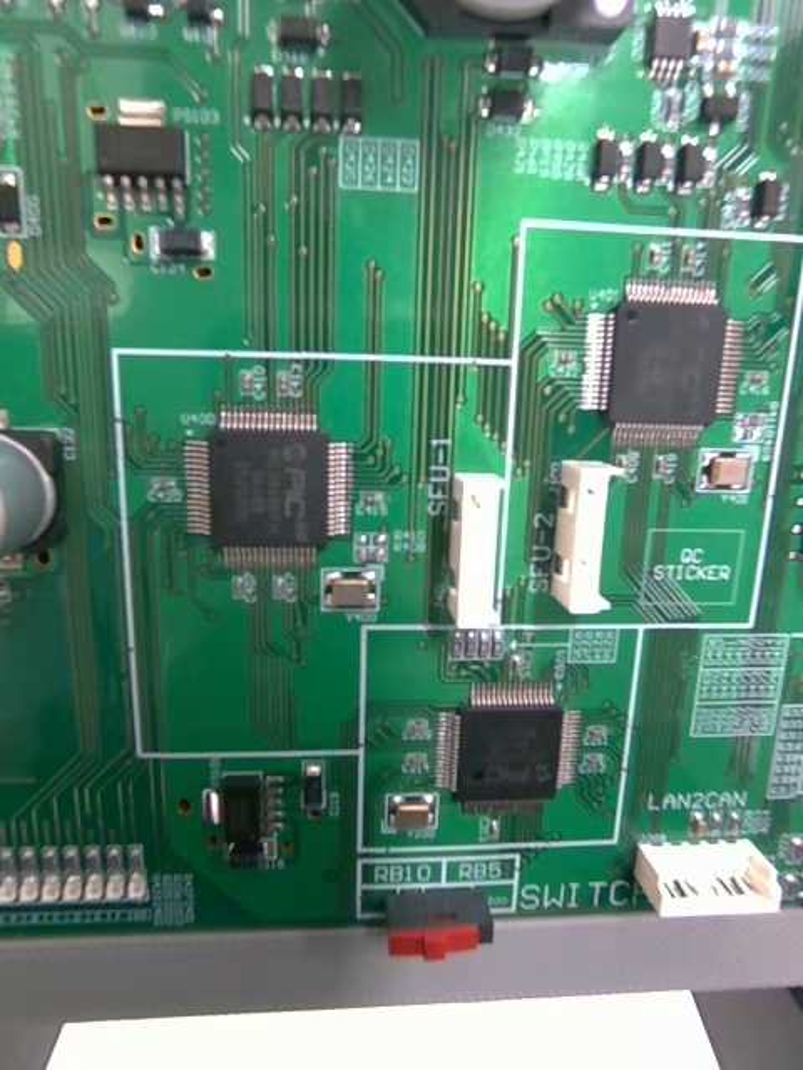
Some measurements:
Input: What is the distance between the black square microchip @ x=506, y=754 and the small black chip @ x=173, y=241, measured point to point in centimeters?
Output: 5.3 cm.
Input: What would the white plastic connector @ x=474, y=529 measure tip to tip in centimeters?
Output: 1.3 cm.
